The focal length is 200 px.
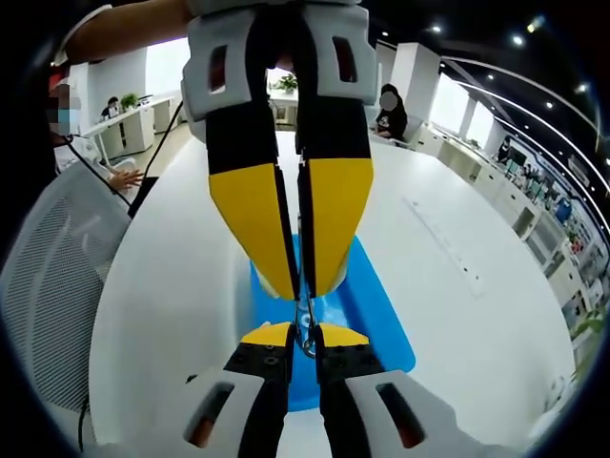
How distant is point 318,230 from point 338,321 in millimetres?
172

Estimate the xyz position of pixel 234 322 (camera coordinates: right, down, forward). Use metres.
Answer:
(-0.074, 0.092, 0.186)

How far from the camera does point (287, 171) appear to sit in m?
0.444

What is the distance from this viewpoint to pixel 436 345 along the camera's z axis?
0.184 metres

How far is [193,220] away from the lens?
0.285 meters

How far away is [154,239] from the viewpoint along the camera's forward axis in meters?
0.242

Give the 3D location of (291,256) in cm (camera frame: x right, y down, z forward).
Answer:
(-0.5, 0.8, 6.6)

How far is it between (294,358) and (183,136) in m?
3.692

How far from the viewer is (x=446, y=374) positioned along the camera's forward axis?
0.153 metres

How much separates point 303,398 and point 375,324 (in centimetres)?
10.1

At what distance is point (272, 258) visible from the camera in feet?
0.207

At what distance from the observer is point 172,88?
8.616 feet

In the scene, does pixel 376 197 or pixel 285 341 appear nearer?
pixel 285 341

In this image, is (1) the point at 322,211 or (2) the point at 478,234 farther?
(2) the point at 478,234

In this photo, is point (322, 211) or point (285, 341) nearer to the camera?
point (322, 211)

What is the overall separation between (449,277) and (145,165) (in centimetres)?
295.8

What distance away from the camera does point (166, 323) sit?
0.163 m
